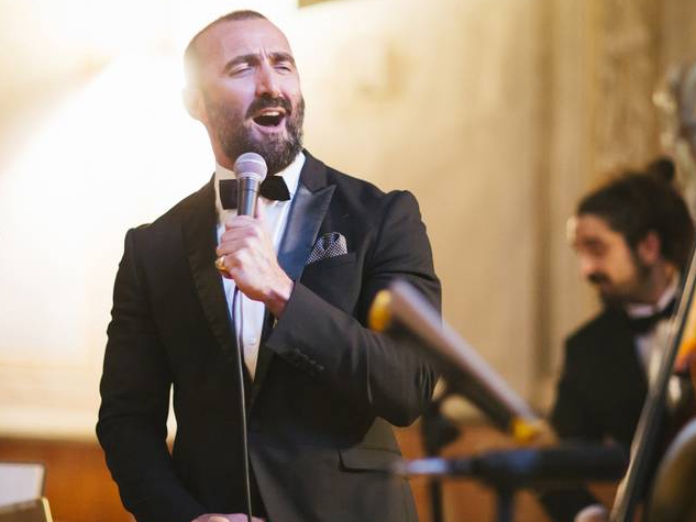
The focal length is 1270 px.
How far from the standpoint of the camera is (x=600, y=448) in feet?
5.62

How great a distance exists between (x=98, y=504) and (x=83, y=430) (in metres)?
0.30

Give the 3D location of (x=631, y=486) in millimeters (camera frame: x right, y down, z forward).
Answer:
(600, 477, 2708)

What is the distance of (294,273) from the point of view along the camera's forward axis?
7.78 ft

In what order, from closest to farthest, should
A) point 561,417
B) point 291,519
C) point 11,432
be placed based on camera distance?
point 291,519, point 561,417, point 11,432

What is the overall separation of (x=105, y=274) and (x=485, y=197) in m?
1.59

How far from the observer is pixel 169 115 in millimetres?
5235

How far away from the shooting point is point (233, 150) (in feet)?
8.31

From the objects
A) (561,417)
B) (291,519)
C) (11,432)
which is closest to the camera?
(291,519)

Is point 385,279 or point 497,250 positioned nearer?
point 385,279

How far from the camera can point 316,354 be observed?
7.14 ft

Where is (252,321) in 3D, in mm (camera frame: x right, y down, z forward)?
(-182, 115, 2425)

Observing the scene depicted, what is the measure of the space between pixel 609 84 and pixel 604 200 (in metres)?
0.97

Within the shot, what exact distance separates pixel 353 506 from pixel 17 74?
11.5 feet

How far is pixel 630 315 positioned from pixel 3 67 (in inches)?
110

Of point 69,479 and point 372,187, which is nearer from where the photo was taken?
point 372,187

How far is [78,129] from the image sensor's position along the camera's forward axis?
5305mm

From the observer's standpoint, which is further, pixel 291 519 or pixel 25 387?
pixel 25 387

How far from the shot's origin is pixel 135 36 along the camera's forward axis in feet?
17.3

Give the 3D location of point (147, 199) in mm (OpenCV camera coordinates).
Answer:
(-819, -252, 5202)

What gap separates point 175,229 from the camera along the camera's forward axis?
101 inches

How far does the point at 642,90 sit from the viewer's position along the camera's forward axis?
499 centimetres

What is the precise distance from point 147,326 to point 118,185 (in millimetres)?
2816
